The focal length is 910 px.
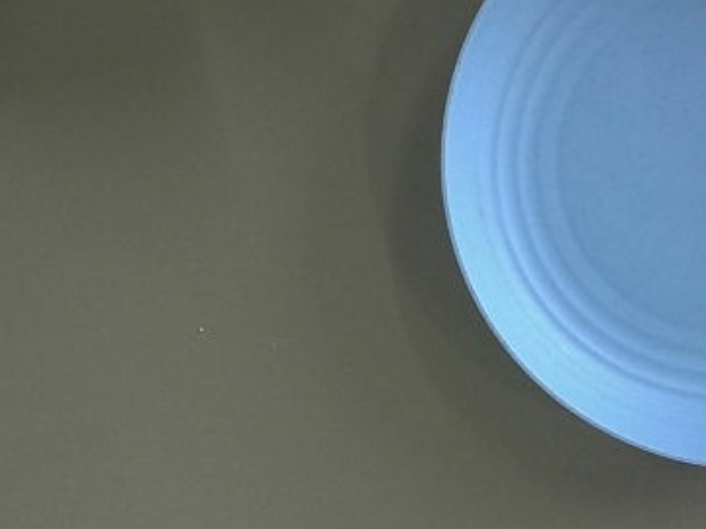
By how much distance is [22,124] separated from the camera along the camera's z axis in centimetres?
37.2

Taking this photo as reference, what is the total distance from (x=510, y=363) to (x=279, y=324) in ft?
0.309

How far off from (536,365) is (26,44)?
23.9cm

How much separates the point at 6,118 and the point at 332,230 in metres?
0.140

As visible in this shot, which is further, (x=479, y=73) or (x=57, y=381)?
(x=57, y=381)

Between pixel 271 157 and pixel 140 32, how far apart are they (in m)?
0.073

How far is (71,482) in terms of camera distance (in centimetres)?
38.1

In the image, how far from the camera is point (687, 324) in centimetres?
35.1

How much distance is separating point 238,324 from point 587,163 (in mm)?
152

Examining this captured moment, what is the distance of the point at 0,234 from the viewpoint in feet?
1.235

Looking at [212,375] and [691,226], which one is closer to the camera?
[691,226]

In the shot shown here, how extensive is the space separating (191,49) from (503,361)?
176 millimetres

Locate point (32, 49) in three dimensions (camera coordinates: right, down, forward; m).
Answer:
(-0.129, -0.087, 0.370)

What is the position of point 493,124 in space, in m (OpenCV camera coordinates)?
(0.053, -0.053, 0.345)

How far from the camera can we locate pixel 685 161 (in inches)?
13.65

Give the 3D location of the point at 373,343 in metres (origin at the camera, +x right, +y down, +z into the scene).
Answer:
(0.008, 0.032, 0.366)

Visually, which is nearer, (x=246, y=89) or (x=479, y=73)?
(x=479, y=73)

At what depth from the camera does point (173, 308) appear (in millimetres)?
372

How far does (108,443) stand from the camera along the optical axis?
37.9cm

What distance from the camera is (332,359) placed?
368mm

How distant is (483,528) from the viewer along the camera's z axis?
0.366 meters
